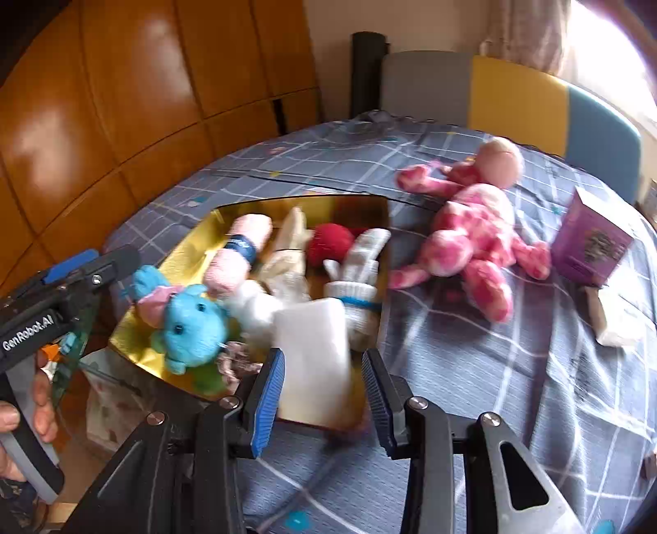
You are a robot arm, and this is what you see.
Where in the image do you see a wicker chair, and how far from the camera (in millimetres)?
I can't spot any wicker chair.

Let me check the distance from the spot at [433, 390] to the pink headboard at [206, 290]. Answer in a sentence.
This image doesn't seem to have a pink headboard in it.

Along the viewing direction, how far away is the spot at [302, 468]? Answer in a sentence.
The spot at [302, 468] has a depth from the camera of 159 mm.

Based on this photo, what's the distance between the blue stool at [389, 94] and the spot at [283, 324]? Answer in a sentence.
I don't see the blue stool anywhere in the frame.

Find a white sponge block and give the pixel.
[314, 361]

